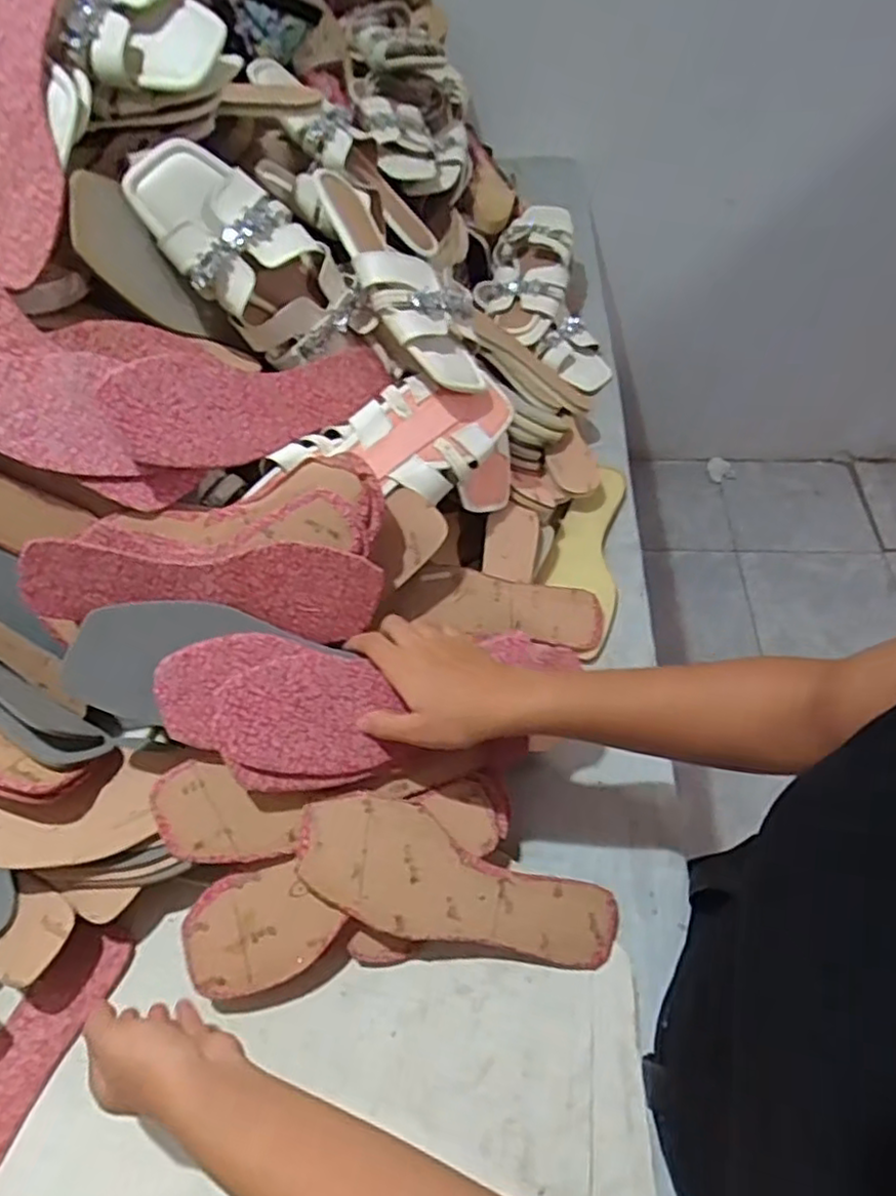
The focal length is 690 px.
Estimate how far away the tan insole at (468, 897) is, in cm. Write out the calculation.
Edges: (304, 826), (607, 960)
True size: about 24.3 cm
Apparent size = sqrt((607 - 304)^2 + (960 - 826)^2) = 331 px
Depth = focal length * true size / apparent size = 690 * 24.3 / 331 = 50.7 cm
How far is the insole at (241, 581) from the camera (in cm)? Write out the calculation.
Edges: (20, 567), (380, 600)
True size: about 25.8 cm
Apparent size = sqrt((380 - 20)^2 + (600 - 567)^2) = 362 px
Depth = focal length * true size / apparent size = 690 * 25.8 / 362 = 49.2 cm
